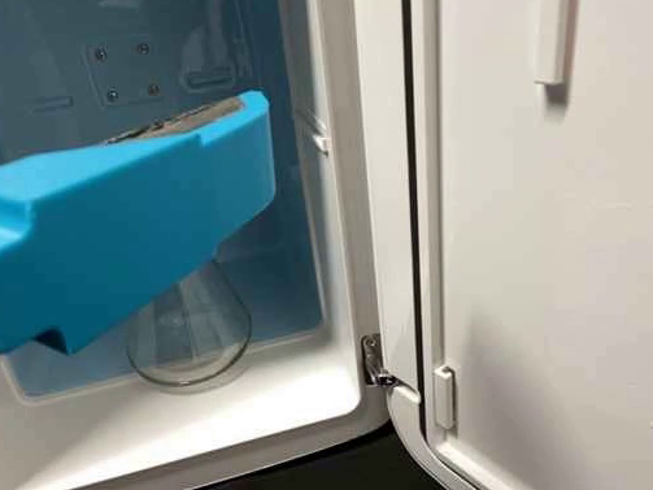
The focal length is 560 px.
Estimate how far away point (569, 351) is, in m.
0.21
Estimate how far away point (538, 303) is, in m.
0.22
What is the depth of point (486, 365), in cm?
25.1
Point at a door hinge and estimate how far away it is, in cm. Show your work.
Pixel: (377, 376)
Endpoints: (364, 336), (384, 386)
Span in the image = √((384 - 364)² + (386 - 336)²) = 54 px
Actual span ≈ 2.9 cm
Distance = focal length × actual span / span in the image = 560 × 2.9 / 54 = 30.1 cm
